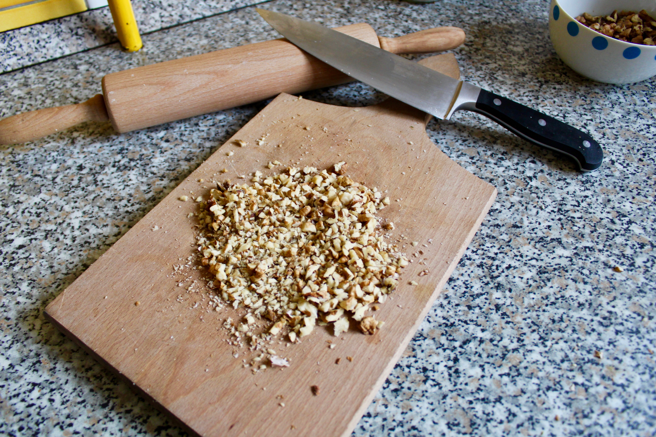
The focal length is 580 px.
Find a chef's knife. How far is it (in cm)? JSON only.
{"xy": [433, 87], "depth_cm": 48.7}
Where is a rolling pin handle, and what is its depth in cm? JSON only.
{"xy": [424, 40], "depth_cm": 54.9}
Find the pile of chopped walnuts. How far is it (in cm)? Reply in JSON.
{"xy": [300, 250], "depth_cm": 39.9}
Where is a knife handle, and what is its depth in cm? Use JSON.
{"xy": [539, 128], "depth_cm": 46.8}
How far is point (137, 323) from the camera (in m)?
0.373
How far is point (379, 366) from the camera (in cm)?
35.5
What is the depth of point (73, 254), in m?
0.422
